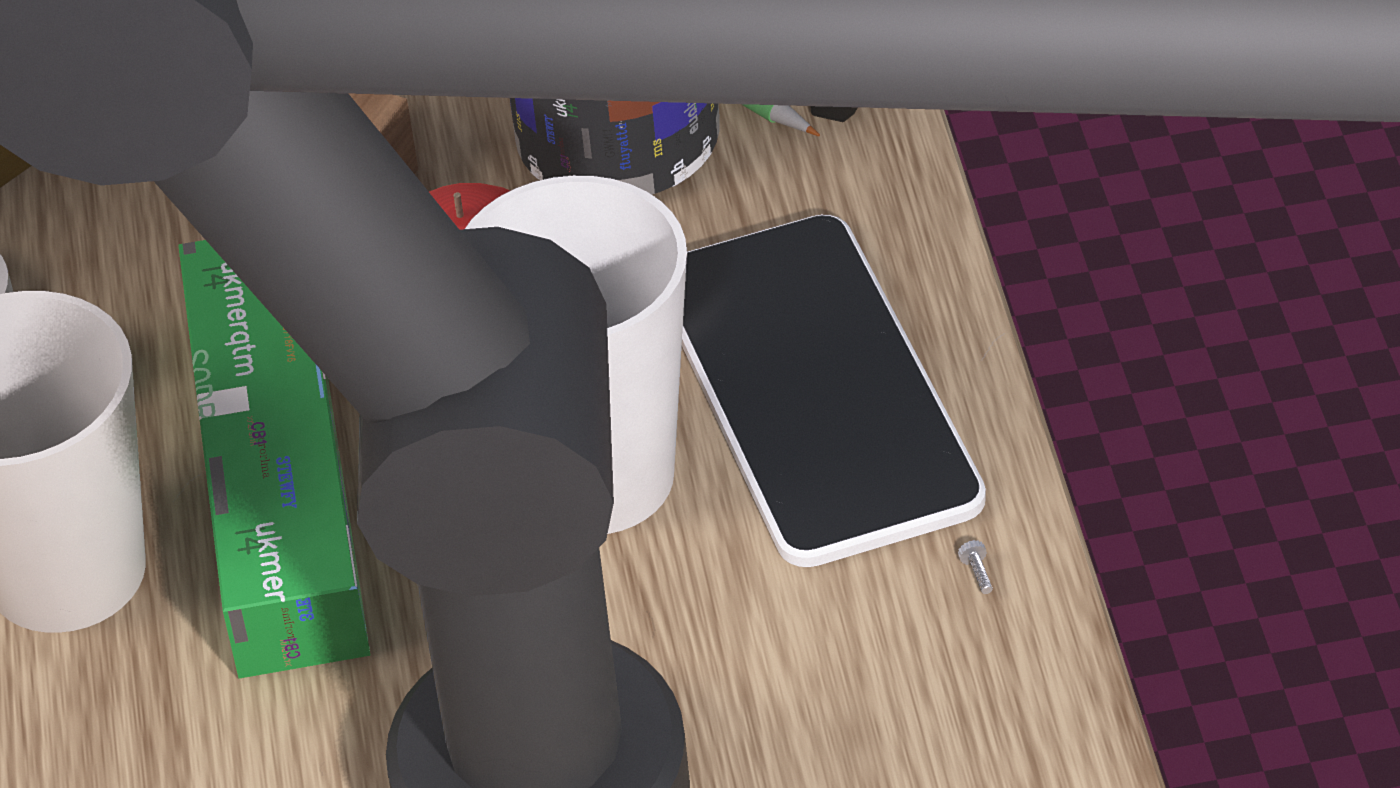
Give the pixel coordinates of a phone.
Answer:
(822, 394)

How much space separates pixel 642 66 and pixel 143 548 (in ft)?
1.39

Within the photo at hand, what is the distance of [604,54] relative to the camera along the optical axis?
1.02 meters

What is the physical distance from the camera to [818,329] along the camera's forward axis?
144.0cm

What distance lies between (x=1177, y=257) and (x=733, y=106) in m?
1.12

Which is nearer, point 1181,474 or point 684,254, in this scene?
point 684,254

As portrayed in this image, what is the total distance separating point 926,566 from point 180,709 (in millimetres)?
259

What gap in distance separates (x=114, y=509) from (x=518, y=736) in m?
0.18

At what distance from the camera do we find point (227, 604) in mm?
1331

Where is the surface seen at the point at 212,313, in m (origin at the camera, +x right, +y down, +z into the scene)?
(-0.174, -0.029, 1.425)

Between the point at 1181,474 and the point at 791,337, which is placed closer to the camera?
the point at 791,337

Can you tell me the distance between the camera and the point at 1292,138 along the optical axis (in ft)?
8.82

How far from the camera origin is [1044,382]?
255.1 cm

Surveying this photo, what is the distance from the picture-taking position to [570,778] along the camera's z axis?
4.147ft

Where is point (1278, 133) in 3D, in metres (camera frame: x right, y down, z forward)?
(0.391, -0.176, 2.693)

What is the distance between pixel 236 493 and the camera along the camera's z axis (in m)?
1.36

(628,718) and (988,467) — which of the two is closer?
(628,718)

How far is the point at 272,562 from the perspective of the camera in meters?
1.34
